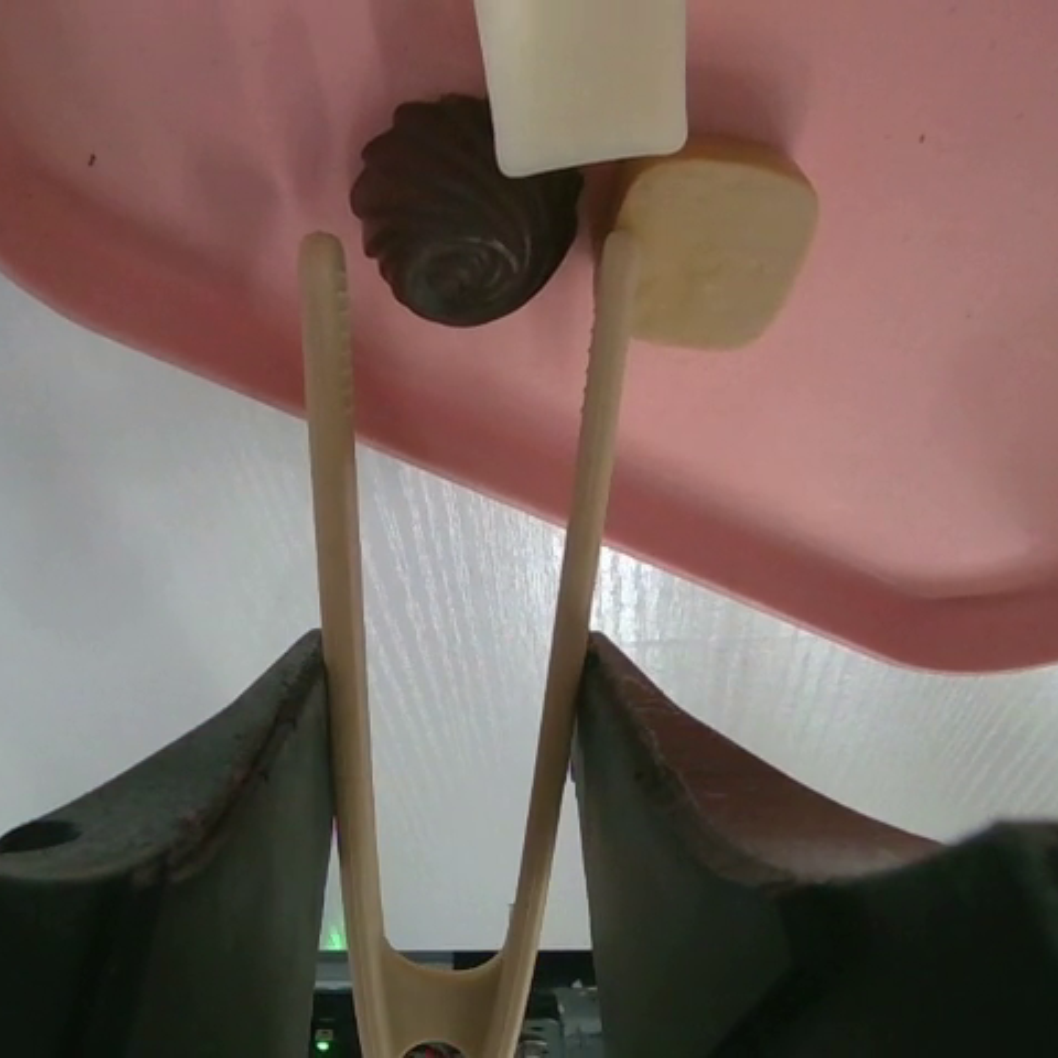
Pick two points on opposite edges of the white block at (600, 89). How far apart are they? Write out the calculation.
Actual span ≈ 2.1 cm
Opposite edges: (488, 89), (684, 89)
Span in the image = 684 - 488 = 196 px
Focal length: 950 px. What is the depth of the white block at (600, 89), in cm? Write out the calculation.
Depth = focal length * actual span / span in the image = 950 * 2.1 / 196 = 10.2 cm
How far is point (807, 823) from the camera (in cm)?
7.3
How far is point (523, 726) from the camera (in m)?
0.237
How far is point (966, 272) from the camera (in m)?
0.134
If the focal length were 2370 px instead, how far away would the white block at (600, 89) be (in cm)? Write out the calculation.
Depth = focal length * actual span / span in the image = 2370 * 2.1 / 196 = 25.4 cm
